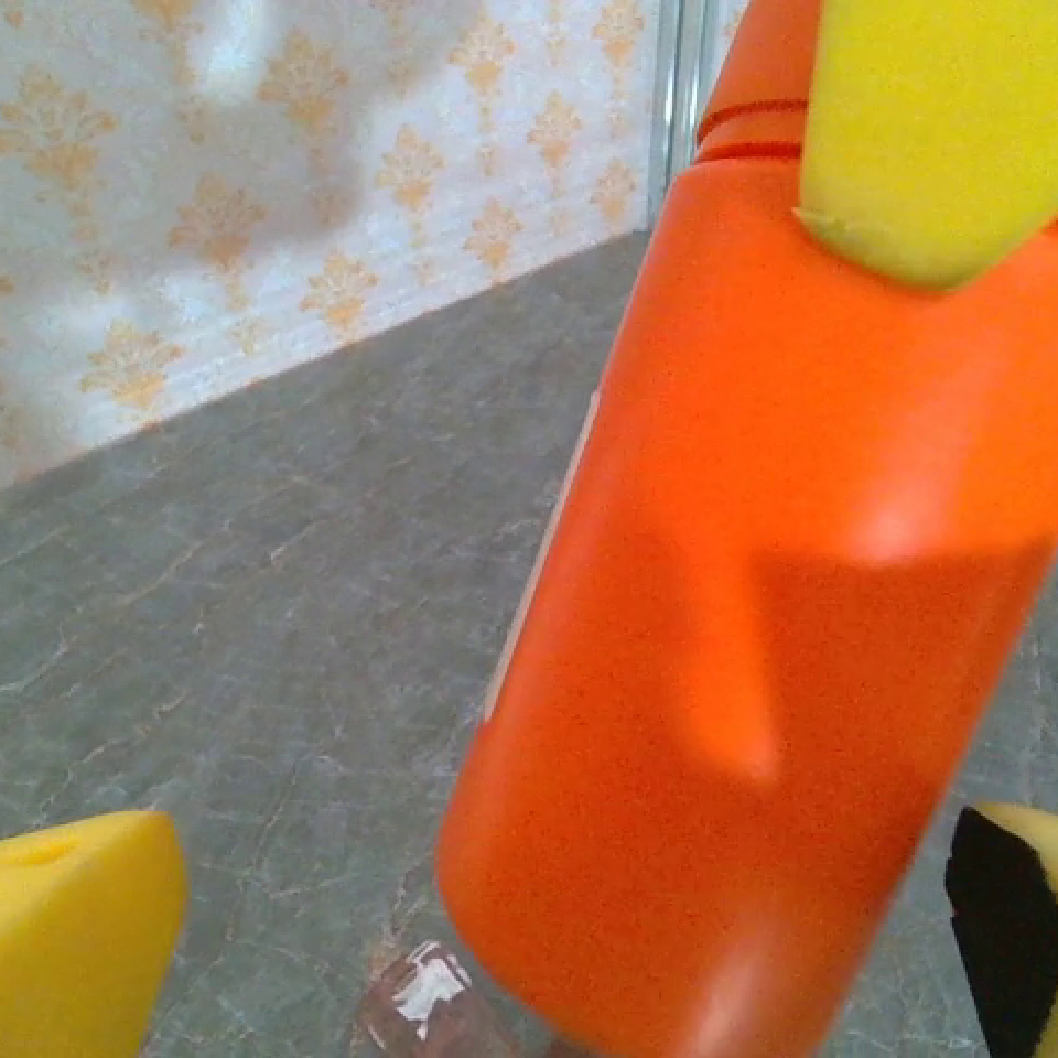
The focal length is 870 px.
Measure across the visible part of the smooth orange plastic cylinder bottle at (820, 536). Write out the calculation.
Actual size ~ 4.7 cm
Edge pixels: (582, 447), (1026, 613)
Size in pixels = sqrt((1026 - 582)**2 + (613 - 447)**2) = 474 px
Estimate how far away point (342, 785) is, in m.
0.31
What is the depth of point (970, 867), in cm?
9.0
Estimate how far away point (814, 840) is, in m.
0.08
